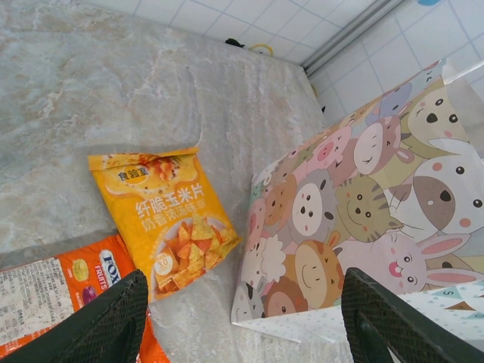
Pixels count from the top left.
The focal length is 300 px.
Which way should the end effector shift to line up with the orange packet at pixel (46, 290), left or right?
left
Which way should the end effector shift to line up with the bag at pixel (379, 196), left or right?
right
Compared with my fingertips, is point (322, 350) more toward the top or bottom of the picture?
bottom
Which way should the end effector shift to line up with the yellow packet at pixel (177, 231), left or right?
left
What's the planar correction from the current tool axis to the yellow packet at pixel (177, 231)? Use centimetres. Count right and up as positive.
[-6.7, -11.0]
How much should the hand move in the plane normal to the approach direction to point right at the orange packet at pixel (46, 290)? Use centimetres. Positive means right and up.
[-14.3, -9.4]
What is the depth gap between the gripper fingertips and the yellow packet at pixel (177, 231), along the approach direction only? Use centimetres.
17.6
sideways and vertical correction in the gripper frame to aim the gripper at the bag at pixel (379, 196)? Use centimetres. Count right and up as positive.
[9.9, -3.5]
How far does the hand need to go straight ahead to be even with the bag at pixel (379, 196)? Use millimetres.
118
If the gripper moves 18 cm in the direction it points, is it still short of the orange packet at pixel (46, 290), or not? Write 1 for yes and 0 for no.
0
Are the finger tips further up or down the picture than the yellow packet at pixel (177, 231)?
down
